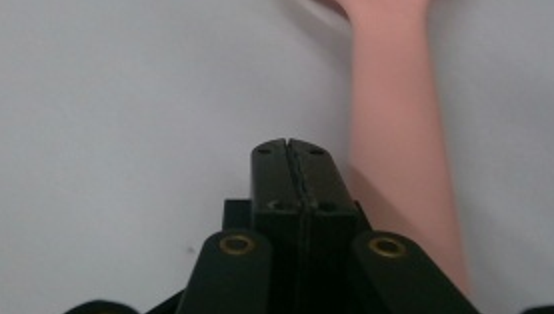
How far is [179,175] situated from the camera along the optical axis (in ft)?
0.43

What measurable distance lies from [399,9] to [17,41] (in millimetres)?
128

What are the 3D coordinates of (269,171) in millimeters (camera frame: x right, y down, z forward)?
(-2, 3, 91)

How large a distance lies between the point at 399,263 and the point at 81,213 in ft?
0.32

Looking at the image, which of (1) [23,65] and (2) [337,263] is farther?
(1) [23,65]

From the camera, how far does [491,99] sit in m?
0.13

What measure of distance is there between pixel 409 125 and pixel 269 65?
5.2 centimetres

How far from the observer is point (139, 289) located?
0.395 feet

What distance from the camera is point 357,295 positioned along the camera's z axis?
0.07 meters

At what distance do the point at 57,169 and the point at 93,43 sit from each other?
0.149ft

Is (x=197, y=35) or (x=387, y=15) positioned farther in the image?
(x=197, y=35)

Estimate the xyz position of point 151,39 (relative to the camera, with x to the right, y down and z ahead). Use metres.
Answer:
(-0.043, -0.040, 0.144)

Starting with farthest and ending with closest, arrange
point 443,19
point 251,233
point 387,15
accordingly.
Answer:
point 443,19 > point 387,15 > point 251,233

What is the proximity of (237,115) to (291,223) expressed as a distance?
2.55 inches

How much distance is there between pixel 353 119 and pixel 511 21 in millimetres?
78

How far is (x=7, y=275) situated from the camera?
12.3 centimetres

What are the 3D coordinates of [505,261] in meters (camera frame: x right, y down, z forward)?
(0.060, 0.027, 0.120)

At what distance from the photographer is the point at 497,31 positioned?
5.52 inches

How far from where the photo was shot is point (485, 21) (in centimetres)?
14.1

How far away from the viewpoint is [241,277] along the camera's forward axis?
0.211 feet

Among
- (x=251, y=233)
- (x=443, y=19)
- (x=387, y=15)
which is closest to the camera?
(x=251, y=233)

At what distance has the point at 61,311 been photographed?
0.12 meters

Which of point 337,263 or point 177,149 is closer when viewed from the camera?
point 337,263
